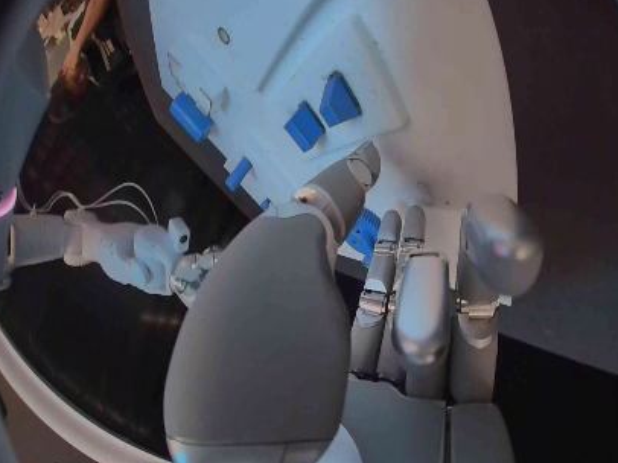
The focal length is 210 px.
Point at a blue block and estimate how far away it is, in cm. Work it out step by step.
Position in the image: (338, 105)
Edges: (327, 83), (346, 121)
Apparent size = √((346 − 327)² + (121 − 83)²) = 42 px
Actual size ≈ 2.0 cm
Distance = focal length × actual size / apparent size = 210 × 2.0 / 42 = 10.0 cm
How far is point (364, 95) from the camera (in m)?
0.096
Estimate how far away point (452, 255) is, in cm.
16.6
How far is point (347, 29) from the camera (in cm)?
7.4
